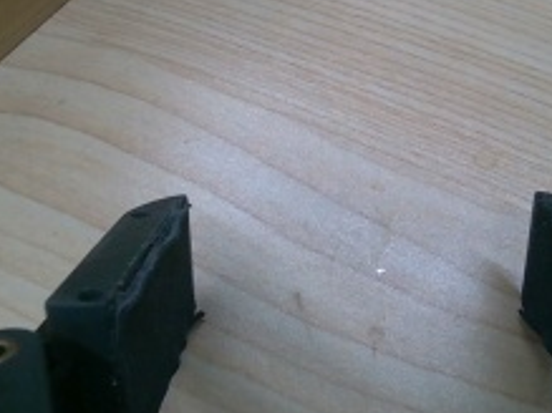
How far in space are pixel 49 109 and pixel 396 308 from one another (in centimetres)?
9.3

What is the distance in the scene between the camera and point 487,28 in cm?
13.8

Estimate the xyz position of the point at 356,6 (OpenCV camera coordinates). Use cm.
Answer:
(2.2, -5.4, 14.5)

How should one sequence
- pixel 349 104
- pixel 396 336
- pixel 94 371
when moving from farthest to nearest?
pixel 349 104 > pixel 396 336 > pixel 94 371

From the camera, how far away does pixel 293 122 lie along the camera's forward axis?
12.7cm

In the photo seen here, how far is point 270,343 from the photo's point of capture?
10.3 centimetres

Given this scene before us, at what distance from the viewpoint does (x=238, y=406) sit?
0.098m

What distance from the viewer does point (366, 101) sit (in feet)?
0.423

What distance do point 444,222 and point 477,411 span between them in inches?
1.46

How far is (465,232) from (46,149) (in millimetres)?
94

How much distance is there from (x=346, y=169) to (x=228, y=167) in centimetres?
2.6

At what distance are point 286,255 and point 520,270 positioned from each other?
0.154 ft

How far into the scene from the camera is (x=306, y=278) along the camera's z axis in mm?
108

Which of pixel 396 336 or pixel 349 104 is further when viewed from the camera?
pixel 349 104

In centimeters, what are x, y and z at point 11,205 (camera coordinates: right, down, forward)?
(-5.6, 0.0, 12.1)

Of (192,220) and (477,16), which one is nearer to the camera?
(192,220)

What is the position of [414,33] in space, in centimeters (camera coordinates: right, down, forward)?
(3.6, -4.5, 13.9)

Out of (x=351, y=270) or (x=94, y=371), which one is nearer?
(x=94, y=371)

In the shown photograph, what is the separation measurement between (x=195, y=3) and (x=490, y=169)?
0.089 meters

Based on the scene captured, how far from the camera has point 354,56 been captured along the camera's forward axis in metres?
0.137

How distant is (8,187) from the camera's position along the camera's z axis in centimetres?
12.3

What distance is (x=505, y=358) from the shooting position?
0.098 meters

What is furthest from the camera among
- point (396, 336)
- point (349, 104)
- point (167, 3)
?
point (167, 3)
